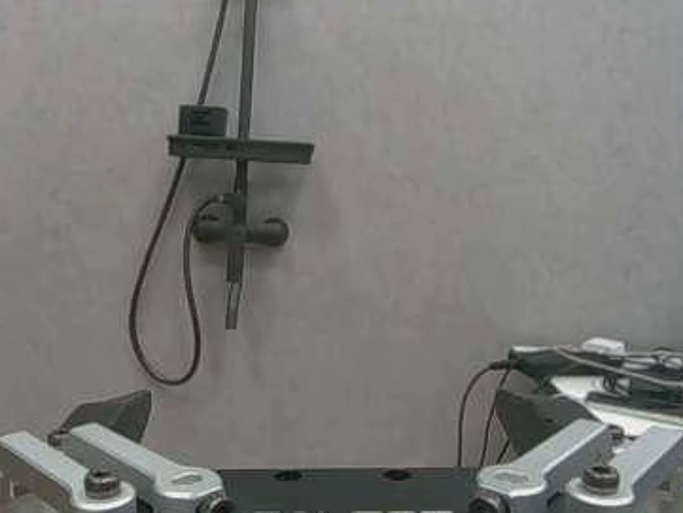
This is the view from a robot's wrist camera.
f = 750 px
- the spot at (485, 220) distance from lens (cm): 156
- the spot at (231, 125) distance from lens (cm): 150
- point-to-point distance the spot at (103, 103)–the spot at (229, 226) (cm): 37
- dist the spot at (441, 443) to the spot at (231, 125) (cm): 80
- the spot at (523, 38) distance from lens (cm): 152
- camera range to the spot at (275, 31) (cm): 149
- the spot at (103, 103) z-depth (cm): 149
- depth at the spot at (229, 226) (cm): 146
